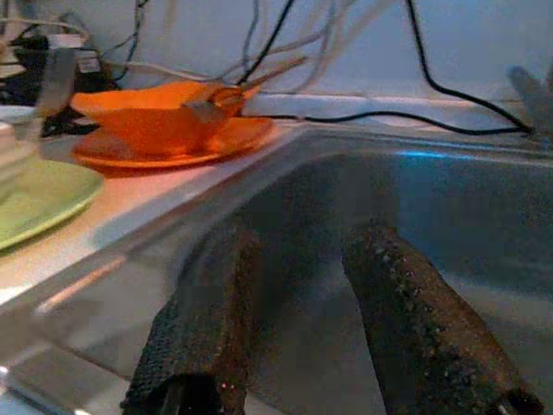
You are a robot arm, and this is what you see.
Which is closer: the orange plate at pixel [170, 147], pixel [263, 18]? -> orange plate at pixel [170, 147]
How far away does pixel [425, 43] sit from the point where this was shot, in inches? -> 17.1
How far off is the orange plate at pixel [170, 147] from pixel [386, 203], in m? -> 0.246
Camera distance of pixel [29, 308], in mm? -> 169
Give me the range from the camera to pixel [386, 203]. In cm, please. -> 42.4
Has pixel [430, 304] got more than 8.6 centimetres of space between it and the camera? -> No
